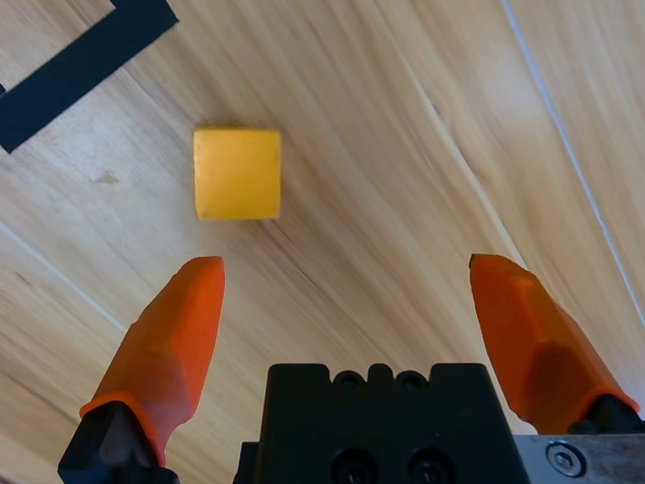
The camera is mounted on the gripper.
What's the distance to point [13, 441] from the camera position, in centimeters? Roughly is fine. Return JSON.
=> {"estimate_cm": 24}
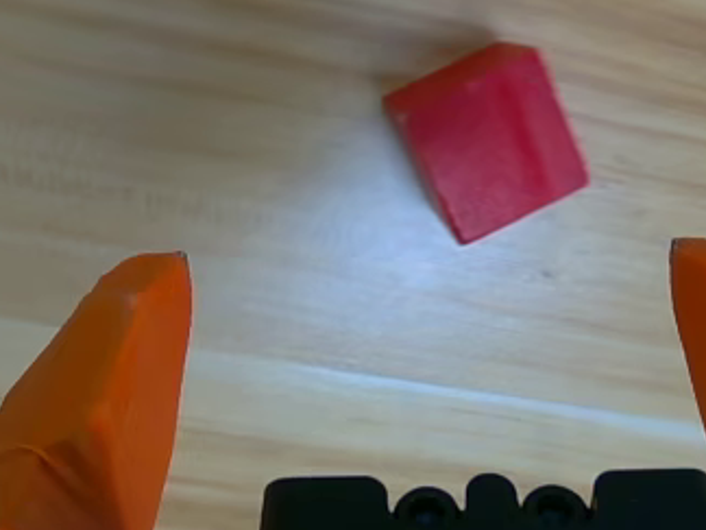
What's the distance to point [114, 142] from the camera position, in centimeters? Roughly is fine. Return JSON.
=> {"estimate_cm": 25}
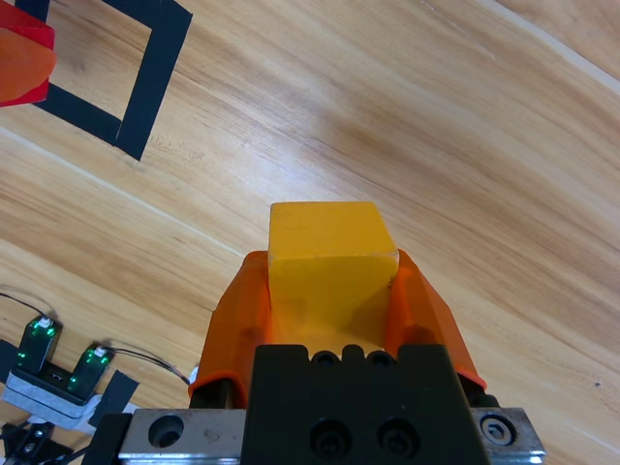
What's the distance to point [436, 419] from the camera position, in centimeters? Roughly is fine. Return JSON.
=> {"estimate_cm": 7}
